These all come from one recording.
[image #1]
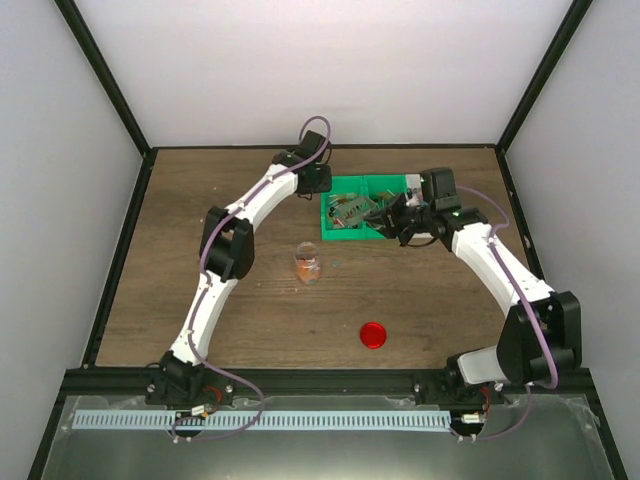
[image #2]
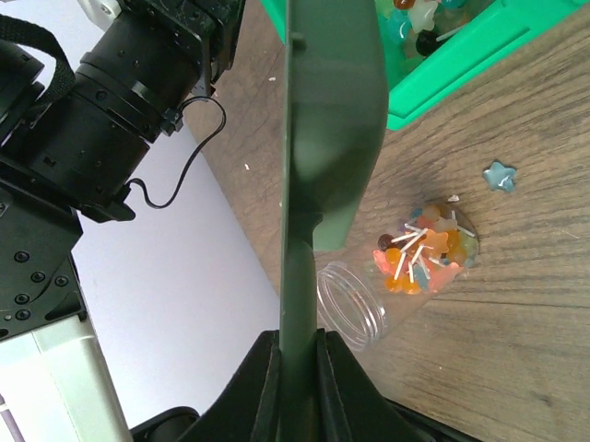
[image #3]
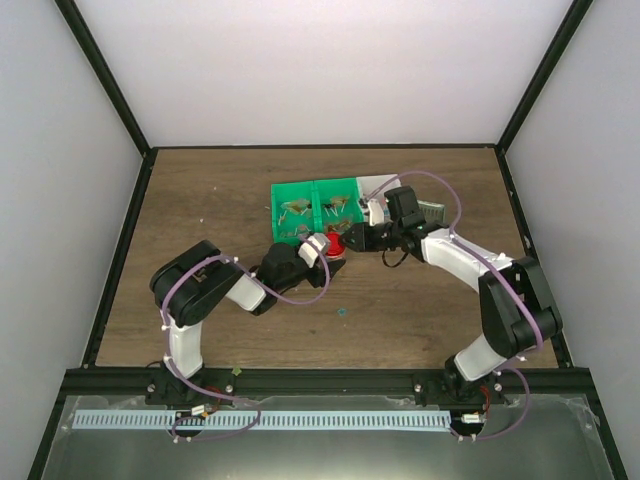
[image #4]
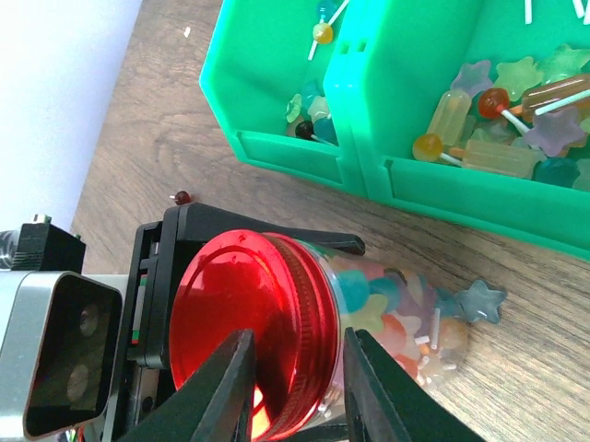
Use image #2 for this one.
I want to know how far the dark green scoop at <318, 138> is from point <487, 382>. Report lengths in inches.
14.1

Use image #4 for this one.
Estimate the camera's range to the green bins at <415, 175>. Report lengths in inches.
6.3

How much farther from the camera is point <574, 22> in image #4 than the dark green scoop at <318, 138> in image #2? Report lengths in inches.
3.1

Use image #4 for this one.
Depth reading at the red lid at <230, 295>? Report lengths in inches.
4.3

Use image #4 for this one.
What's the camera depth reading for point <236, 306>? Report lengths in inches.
4.2

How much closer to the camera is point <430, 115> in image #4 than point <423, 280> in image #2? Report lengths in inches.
3.0

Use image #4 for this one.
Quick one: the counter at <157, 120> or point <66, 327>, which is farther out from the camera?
counter at <157, 120>

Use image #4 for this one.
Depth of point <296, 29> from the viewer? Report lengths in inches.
10.3

